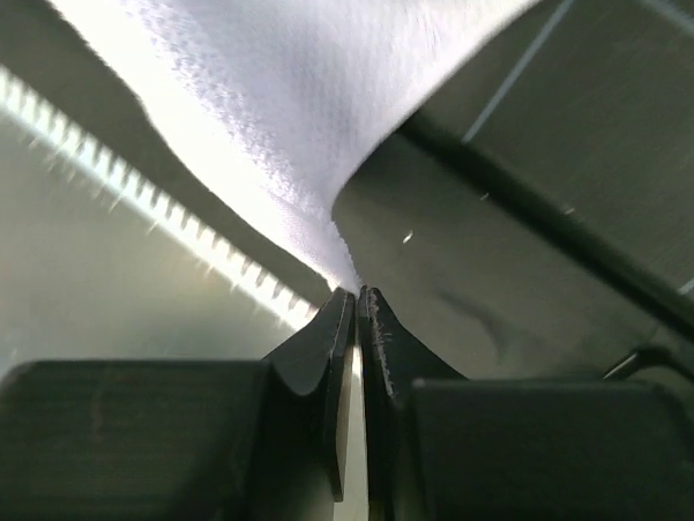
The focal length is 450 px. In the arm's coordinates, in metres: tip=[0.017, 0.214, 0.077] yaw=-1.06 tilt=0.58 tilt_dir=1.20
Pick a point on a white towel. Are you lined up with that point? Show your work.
White towel: at (271, 73)
Going straight down, the gripper lands at: (416, 224)
Gap right in the picture ≈ -0.061 m
Gap up in the picture ≈ 0.064 m
Picture right, in the arm's axes = (cos(yaw), sin(yaw)) = (cos(-1.06), sin(-1.06)) = (0.489, -0.872)
Picture up, in the arm's axes = (-sin(yaw), cos(yaw)) = (0.872, 0.489)
Move = gap right * picture right + gap up * picture up = -0.061 * (0.489, -0.872) + 0.064 * (0.872, 0.489) = (0.026, 0.084) m
New position = tip + move = (0.017, 0.214) + (0.026, 0.084) = (0.043, 0.298) m
Length of the move = sqrt(0.026^2 + 0.084^2) = 0.088 m
Lined up (within 0.02 m)? 0.088 >= 0.02, so no
